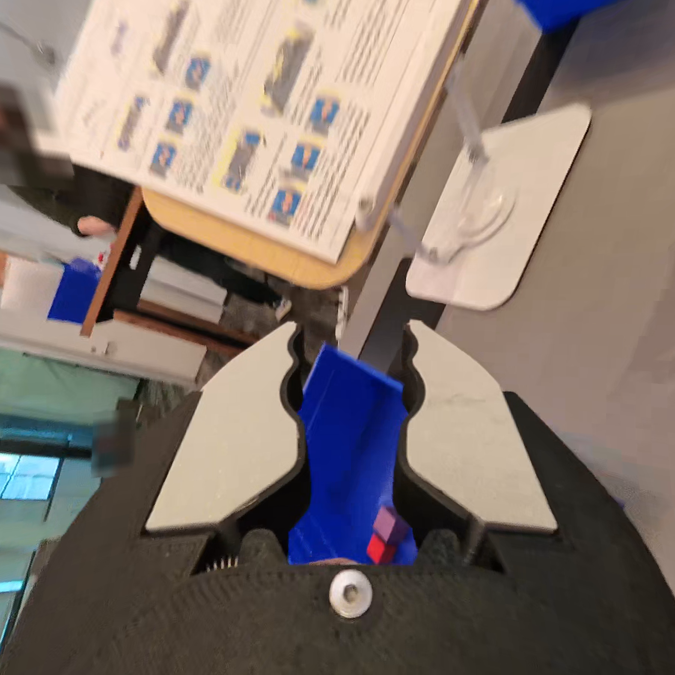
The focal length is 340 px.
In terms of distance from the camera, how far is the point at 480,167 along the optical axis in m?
0.428

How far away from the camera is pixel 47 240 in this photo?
10.302 feet

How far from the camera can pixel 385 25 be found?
0.299m

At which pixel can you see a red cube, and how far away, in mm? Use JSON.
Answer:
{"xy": [379, 548], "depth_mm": 348}

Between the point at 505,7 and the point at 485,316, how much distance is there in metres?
0.476

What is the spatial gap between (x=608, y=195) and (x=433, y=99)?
0.176m

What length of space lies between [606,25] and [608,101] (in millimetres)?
101

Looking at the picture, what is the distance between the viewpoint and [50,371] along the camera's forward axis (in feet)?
13.871

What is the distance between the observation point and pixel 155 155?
34.6cm

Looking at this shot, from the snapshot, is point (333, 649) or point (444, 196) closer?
point (333, 649)

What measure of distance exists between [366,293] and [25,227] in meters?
3.717

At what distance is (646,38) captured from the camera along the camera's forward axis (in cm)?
32.0

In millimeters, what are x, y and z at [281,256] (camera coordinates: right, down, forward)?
(-47, -71, 312)

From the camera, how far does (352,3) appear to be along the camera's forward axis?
0.309 meters

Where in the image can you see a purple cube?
(392, 525)

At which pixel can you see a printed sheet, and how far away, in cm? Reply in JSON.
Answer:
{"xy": [254, 76], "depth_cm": 32.5}

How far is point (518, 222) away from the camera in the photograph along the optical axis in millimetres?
362

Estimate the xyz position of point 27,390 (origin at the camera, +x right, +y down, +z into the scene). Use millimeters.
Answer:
(-3624, 635, 4243)

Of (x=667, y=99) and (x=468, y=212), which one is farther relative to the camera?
(x=468, y=212)

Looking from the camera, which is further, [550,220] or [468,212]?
[468,212]
